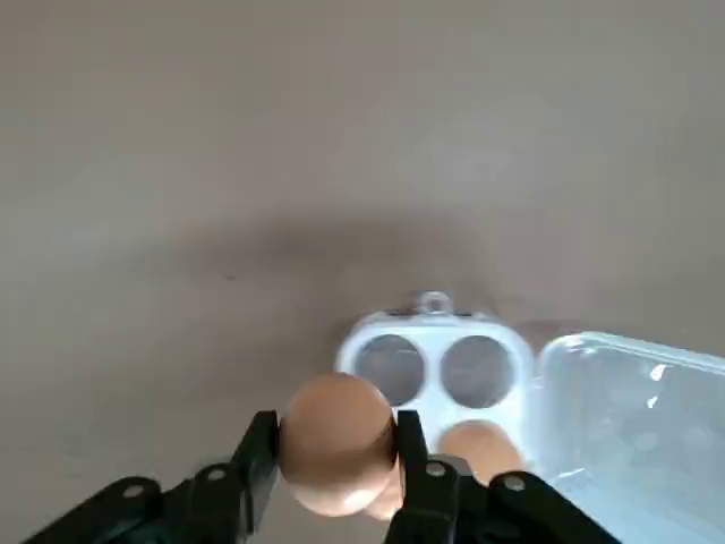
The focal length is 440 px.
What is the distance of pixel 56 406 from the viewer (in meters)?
0.276

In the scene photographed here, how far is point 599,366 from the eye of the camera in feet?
0.736

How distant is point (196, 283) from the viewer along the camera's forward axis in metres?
0.261

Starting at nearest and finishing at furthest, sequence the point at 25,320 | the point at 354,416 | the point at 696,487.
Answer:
1. the point at 354,416
2. the point at 696,487
3. the point at 25,320

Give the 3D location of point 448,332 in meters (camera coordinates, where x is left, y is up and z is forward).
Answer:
(-0.044, -0.031, 0.229)

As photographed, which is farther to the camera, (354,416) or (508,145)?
(508,145)

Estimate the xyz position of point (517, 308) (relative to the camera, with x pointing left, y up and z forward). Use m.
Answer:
(-0.087, -0.020, 0.248)

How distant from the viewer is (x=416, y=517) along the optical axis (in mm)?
83

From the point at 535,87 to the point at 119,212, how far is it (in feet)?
0.803

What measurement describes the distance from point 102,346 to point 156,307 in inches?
1.73

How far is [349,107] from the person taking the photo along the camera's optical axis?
0.241m

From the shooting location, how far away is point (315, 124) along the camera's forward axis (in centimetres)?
24.3

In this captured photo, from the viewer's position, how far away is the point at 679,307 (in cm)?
24.2

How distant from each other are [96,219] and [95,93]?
0.235ft

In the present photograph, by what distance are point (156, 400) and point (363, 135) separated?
0.203m

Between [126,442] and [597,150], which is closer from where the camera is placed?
[597,150]

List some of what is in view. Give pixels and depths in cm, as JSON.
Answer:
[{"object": "orange-brown egg", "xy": [337, 435], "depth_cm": 13.8}, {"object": "carton", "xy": [453, 367], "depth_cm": 23.5}]

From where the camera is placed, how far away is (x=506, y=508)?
9.5cm
